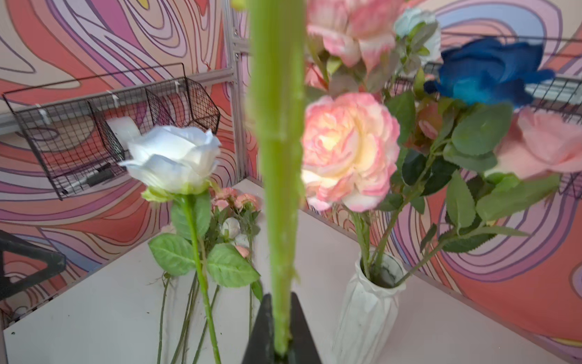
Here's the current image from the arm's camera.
The camera depth at point 100,82 is 494 mm.
Looking through the camera, point 210,70 is about 702 mm away.
Between point 131,162 and point 187,68, the one more in the foreground is point 131,162.
The camera sees point 60,167 at a depth of 485 mm.
The distance from the camera to point 114,329 is 483 mm.
In this image, the depth of point 507,263 is roughly 532 mm.
